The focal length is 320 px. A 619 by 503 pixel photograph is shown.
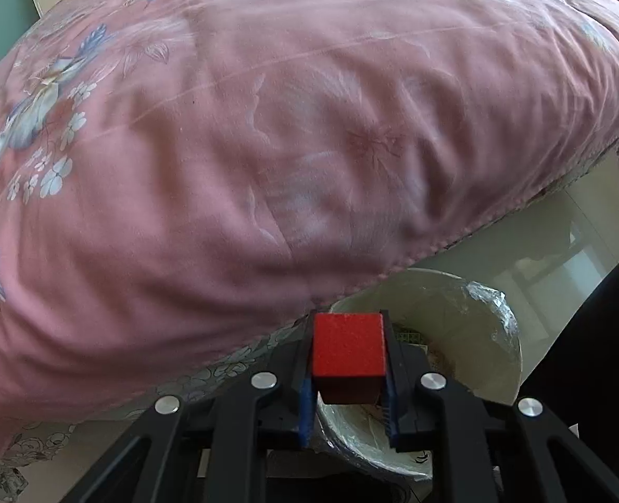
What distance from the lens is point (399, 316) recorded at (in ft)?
1.79

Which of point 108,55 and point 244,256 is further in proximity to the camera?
point 108,55

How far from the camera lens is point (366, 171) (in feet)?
0.58

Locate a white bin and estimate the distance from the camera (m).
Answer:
(499, 365), 0.327 m

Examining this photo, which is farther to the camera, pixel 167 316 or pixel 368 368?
pixel 167 316

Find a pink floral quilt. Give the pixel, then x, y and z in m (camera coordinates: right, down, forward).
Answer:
[243, 130], at (-0.036, -0.064, 0.160)

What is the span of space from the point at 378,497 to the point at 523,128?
55.2 cm

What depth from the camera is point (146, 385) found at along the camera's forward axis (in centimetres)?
22.2

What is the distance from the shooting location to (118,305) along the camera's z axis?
0.520 ft

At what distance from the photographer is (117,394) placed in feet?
0.69

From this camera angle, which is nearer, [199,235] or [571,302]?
[199,235]

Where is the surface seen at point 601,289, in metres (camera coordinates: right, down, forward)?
(0.374, 0.054, 0.281)

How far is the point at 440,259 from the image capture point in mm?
680

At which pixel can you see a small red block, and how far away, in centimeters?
(346, 348), 8.5 centimeters

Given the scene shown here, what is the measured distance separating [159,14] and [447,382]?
16.69 inches

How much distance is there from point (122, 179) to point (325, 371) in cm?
15.0

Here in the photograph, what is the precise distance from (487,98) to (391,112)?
78mm

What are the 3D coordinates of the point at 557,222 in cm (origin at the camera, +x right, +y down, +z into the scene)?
(67.1, -7.6, 67.2)

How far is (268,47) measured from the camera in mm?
170

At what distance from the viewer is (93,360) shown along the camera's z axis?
167 millimetres
